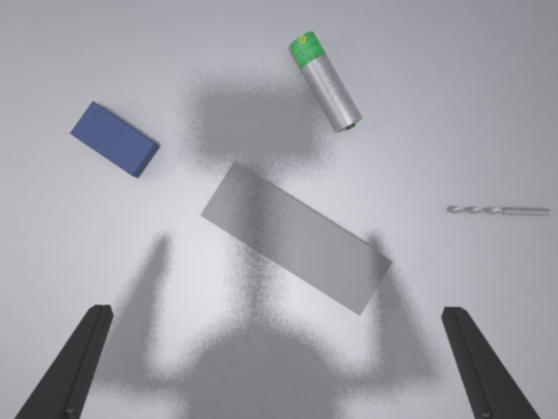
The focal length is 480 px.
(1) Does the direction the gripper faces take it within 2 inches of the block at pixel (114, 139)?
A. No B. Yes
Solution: A. No
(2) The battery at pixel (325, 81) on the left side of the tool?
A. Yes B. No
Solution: B. No
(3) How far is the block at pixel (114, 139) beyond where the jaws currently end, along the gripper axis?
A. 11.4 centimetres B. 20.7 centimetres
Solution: A. 11.4 centimetres
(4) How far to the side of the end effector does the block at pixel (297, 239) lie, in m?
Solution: Right: 0.011 metres
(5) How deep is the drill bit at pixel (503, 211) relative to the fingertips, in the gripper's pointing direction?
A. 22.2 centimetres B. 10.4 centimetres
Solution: B. 10.4 centimetres
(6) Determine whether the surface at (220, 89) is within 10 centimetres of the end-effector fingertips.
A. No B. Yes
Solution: A. No
